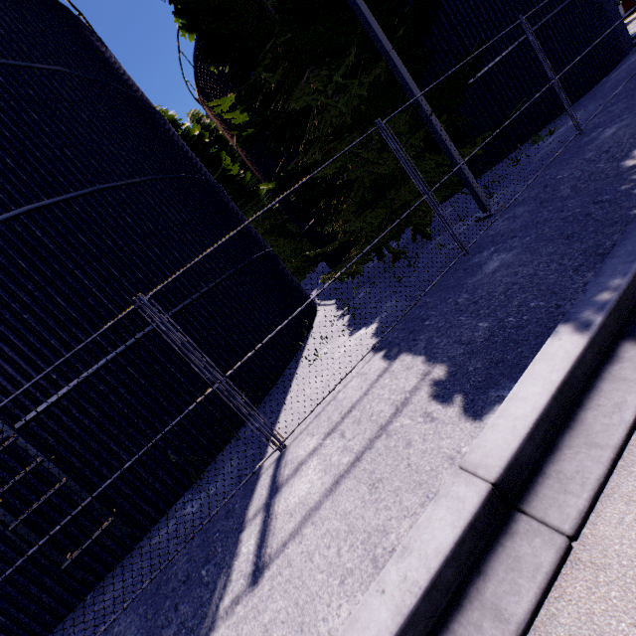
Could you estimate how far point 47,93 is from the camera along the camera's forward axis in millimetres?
7148

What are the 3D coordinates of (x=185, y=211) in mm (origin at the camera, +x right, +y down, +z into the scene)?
(-3602, -2900, 8633)

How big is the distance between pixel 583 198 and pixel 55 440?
10163 mm

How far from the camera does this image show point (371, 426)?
4230 millimetres

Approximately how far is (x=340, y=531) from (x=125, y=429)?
4.74m

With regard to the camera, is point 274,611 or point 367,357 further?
point 367,357

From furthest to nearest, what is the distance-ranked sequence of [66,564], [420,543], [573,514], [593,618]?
1. [66,564]
2. [420,543]
3. [573,514]
4. [593,618]

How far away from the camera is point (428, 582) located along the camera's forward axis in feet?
6.56

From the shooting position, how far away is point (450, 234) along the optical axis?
254 inches

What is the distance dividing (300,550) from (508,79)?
1523cm

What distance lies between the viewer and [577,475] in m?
2.12

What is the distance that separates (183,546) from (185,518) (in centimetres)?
100

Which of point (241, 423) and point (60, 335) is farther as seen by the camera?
point (241, 423)

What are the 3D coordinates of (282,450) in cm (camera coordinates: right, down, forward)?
(-56, 210, 504)

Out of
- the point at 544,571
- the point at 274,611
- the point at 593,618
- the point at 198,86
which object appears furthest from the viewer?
the point at 198,86

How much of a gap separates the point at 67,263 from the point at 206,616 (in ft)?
20.6

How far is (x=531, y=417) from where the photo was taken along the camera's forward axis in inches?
95.4

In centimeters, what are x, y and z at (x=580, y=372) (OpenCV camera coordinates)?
(216, 44, 261)

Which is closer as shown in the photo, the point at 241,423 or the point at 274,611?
the point at 274,611

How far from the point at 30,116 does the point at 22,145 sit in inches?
32.1

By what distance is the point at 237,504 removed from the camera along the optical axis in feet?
15.3

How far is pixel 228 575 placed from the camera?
370cm

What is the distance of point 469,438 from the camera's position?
3.27m
